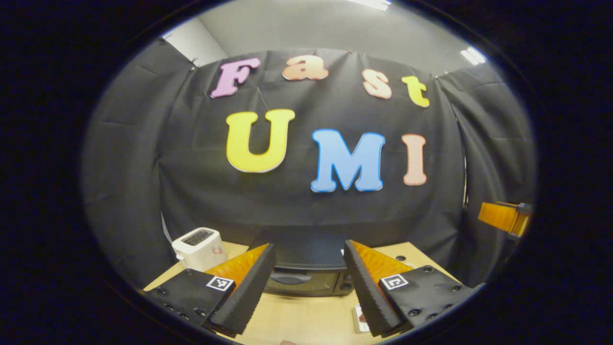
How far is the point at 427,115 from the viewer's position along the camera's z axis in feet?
2.133

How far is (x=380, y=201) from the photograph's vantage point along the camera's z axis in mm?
688

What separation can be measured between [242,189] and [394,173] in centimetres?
75.4

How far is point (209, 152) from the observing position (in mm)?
661

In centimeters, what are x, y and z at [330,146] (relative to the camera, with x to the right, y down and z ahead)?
(10.3, -14.6, 67.5)

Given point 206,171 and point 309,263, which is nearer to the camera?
point 309,263

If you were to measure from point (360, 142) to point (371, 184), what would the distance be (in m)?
0.233

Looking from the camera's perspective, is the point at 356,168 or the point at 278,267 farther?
the point at 356,168

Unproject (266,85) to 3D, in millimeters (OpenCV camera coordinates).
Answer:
(-214, -539, 661)

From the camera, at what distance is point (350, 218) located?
69.7 cm

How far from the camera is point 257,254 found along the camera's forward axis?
0.115 metres

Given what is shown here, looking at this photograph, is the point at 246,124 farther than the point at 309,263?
Yes

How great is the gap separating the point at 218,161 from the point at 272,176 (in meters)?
0.293

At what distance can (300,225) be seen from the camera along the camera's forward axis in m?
0.699

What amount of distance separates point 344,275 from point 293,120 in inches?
28.04

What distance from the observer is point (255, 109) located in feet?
2.206

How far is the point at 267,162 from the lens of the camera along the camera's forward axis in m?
0.671
